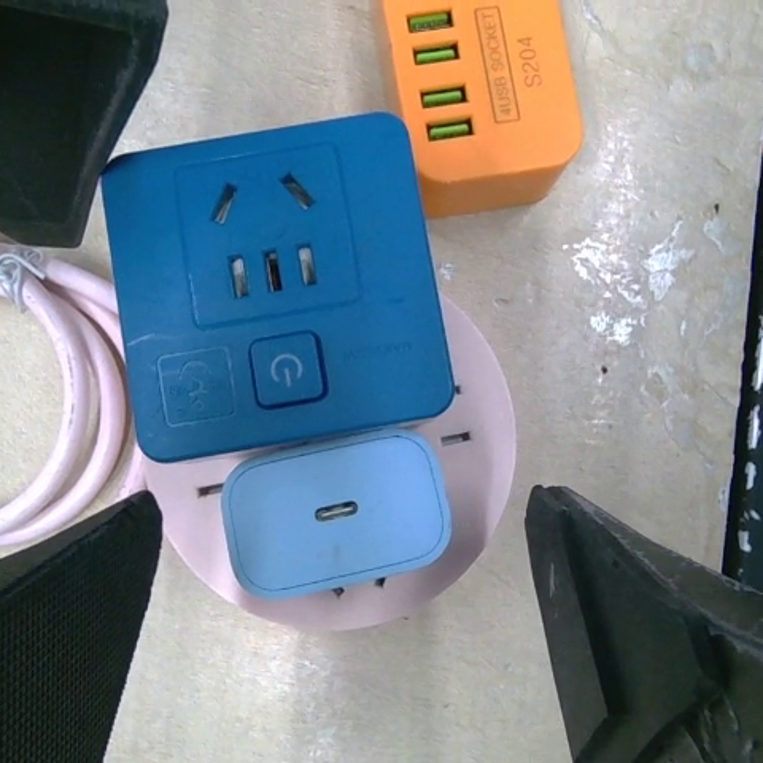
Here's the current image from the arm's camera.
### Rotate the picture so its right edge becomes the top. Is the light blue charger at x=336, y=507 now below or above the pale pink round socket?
below

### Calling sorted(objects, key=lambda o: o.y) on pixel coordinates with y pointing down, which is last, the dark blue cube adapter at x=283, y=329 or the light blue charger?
the light blue charger

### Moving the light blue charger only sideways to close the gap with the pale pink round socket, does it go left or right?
right

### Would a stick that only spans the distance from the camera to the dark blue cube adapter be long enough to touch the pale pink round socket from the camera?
no

